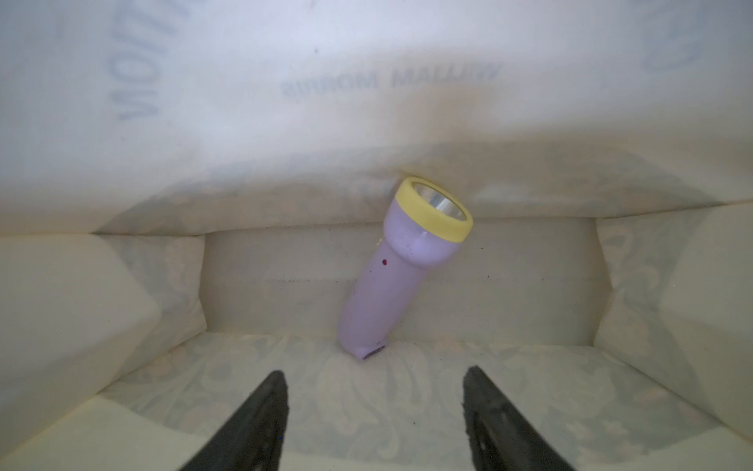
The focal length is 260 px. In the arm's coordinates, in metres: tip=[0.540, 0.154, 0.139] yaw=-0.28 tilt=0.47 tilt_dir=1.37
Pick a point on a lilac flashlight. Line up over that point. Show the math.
Lilac flashlight: at (391, 277)
Spot straight below the gripper: (380, 319)
Error right in the picture ~ 0.006 m
Error up in the picture ~ 0.027 m
Picture right, in the arm's axes = (cos(yaw), sin(yaw)) = (cos(-0.28), sin(-0.28)) = (0.961, -0.276)
Picture up, in the arm's axes = (-sin(yaw), cos(yaw)) = (0.276, 0.961)
Move = error right * picture right + error up * picture up = 0.006 * (0.961, -0.276) + 0.027 * (0.276, 0.961) = (0.013, 0.024) m
New position = tip + move = (0.540, 0.154) + (0.013, 0.024) = (0.553, 0.178) m
Length of the move = sqrt(0.013**2 + 0.024**2) = 0.027 m
Lined up already (within 0.02 m)? 0.027 >= 0.02, so no
